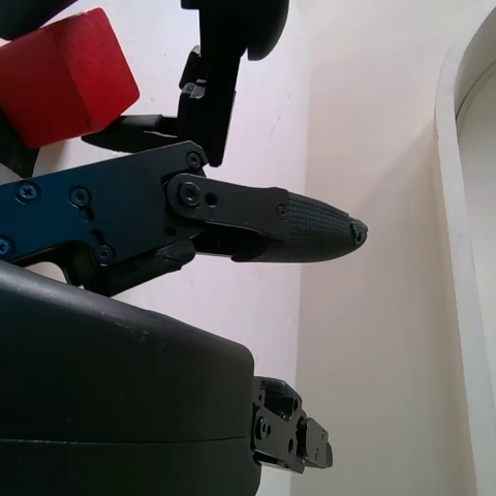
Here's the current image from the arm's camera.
How far away from the viewer does the red block sit? Use centimetres. Reply in plain English. I'd estimate 18.3 cm.
Before I go further, how long is the red block? Use centimetres. Reply in plain English. Around 6.6 cm long.
